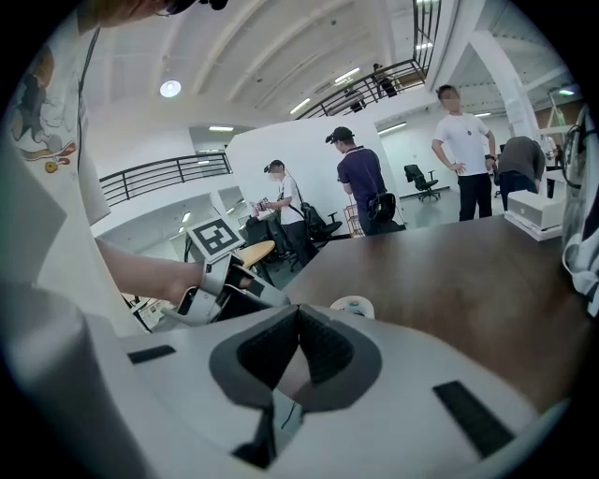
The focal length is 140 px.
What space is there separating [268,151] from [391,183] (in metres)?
2.90

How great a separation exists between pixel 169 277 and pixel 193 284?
0.127 feet

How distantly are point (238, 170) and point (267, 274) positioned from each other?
3.75 metres

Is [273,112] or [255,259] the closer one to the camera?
[255,259]

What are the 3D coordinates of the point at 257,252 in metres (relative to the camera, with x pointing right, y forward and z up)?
(-0.491, 1.615, -0.170)

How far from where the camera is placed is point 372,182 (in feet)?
3.92

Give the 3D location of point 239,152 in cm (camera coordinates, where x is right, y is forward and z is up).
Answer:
(-184.0, 373.7, 257.4)

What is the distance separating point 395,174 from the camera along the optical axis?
4.11 metres

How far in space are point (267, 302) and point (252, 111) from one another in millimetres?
7912

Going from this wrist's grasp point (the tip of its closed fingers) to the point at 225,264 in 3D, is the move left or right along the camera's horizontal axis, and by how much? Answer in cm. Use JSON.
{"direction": "left", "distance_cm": 9.5}

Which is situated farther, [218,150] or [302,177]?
[218,150]

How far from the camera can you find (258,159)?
3435 millimetres

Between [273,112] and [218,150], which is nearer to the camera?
[218,150]

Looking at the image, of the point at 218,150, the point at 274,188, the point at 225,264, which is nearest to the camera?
the point at 225,264

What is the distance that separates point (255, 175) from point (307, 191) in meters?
1.70

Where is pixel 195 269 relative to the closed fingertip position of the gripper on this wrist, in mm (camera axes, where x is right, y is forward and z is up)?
(-143, 67, 7)

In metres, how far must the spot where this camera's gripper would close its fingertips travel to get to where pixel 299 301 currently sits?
0.43

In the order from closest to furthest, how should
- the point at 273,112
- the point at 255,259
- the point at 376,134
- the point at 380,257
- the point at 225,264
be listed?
the point at 225,264 → the point at 380,257 → the point at 255,259 → the point at 376,134 → the point at 273,112

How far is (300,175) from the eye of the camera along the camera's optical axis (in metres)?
3.00

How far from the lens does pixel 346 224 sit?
2.79 metres

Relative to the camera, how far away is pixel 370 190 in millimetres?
1234

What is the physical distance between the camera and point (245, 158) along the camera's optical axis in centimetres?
367.5

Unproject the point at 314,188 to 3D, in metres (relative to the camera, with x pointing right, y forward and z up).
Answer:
(0.307, 2.954, 1.062)

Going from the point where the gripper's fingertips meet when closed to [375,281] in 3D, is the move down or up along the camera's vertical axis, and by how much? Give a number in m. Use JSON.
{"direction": "down", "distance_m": 0.095}

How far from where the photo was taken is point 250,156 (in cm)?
355.7

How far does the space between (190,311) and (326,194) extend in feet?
9.76

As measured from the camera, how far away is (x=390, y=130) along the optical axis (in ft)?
11.67
